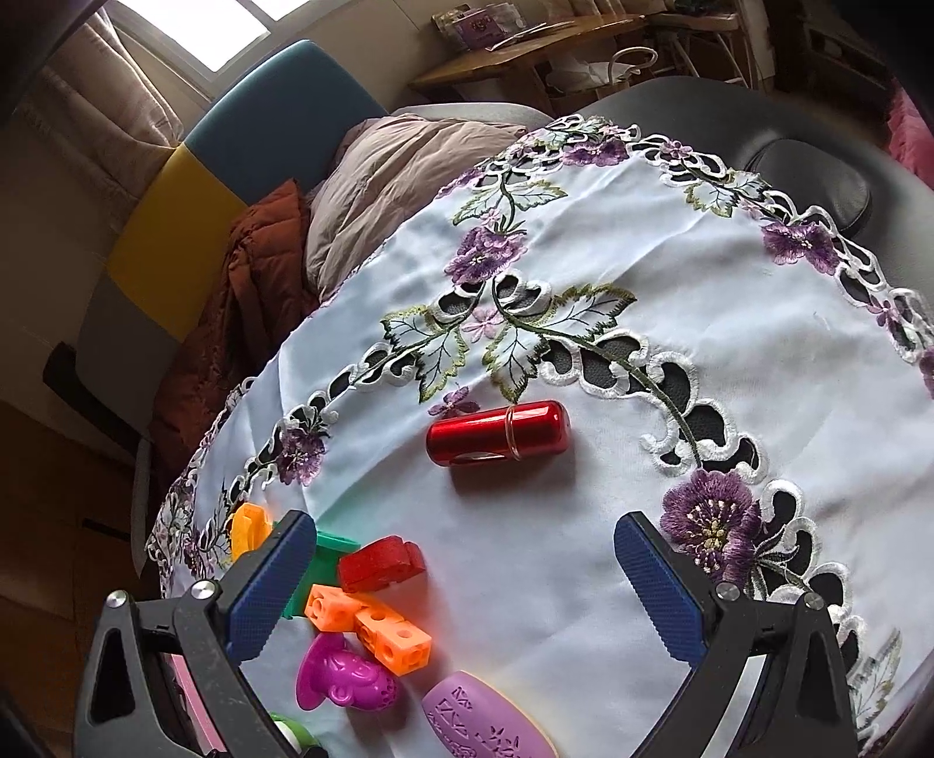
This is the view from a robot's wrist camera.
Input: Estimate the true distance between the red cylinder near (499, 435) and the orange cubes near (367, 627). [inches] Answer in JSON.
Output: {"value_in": 4.6}
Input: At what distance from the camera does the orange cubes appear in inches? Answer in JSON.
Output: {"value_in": 5.9}
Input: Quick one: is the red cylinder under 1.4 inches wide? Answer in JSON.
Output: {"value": true}
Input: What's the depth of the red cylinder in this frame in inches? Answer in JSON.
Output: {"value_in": 6.4}
